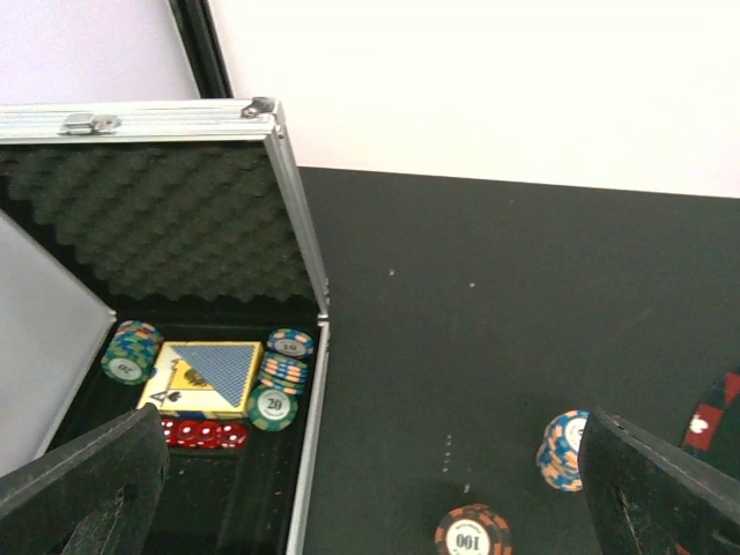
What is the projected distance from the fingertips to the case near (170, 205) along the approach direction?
Approx. 22.3 centimeters.
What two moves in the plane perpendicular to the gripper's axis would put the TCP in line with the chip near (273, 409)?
Left: 8.2 centimeters; down: 17.8 centimeters.
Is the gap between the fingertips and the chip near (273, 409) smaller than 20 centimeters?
No.
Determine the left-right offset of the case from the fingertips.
Left: 14.0 centimeters.
